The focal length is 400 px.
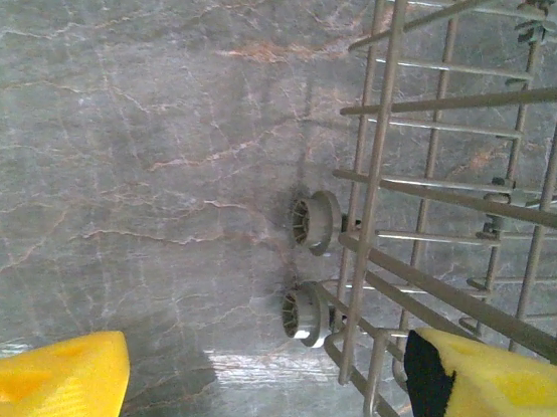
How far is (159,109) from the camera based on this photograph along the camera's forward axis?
0.648ft

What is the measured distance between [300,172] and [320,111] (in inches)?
1.45

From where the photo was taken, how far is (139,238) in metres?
0.205

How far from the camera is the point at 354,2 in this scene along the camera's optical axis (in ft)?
0.730

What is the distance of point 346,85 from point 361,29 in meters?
0.033

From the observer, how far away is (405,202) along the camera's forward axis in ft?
0.843

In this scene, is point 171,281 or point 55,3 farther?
point 171,281

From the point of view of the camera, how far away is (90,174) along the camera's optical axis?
0.192m

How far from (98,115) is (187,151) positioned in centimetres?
4.7

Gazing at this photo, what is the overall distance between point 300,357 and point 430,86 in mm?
188

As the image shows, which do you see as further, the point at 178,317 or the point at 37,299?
the point at 178,317

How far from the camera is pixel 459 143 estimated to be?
0.864ft

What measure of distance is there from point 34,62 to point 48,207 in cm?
6.8

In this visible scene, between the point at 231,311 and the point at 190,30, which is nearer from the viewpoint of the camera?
the point at 190,30

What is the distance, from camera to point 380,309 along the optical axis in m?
0.265

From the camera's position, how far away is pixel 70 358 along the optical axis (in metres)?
0.075

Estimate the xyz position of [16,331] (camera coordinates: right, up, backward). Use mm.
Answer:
(-132, -62, -192)

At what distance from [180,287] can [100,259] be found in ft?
0.148

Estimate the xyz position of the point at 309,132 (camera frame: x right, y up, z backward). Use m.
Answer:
(0.017, 0.044, -0.227)

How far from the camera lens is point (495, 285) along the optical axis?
29.3 cm

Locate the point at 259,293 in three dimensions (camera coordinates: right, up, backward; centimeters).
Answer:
(-1.1, -5.0, -23.4)
